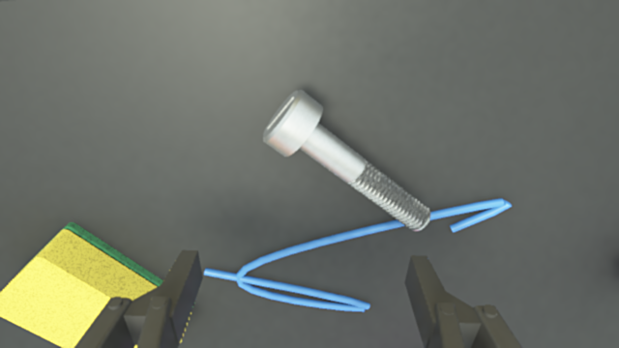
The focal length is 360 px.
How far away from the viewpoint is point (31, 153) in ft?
0.649

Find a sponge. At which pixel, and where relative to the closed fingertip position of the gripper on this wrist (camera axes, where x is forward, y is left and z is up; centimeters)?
(72, 285), offset (4.9, 13.3, -2.3)

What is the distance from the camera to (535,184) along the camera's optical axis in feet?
0.673

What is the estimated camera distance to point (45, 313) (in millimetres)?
216

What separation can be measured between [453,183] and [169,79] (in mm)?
163

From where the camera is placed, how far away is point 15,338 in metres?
0.284

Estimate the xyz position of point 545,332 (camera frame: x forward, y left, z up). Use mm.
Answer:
(274, -182, -121)

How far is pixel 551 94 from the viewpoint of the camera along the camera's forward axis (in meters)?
0.178

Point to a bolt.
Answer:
[339,159]

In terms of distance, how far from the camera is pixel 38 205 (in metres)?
0.216

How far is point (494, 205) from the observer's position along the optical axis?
0.681ft

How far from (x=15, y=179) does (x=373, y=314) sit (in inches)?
9.75

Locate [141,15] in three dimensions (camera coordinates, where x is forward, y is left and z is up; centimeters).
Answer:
(16.1, 7.6, 7.2)

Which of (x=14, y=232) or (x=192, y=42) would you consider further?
(x=14, y=232)

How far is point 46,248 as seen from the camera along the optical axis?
0.201 meters

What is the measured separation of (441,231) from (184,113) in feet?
0.548

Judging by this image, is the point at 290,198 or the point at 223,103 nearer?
the point at 223,103

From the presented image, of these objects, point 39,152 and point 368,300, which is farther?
point 368,300

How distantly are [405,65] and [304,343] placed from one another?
22.4 cm
